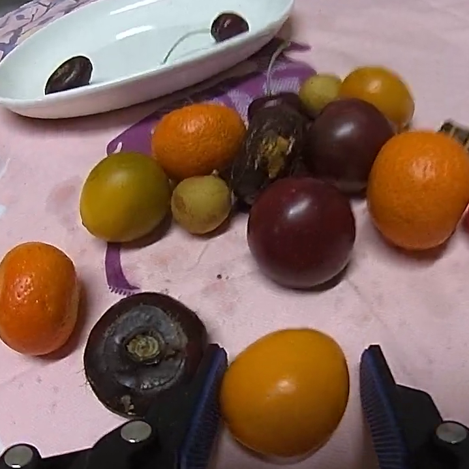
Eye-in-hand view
The width of the dark fruit at pixel (299, 225) is 4cm.
Along the camera's viewing axis, the white plate is 31cm out.
The dark fruit at pixel (299, 225) appears at a camera distance of 13cm.
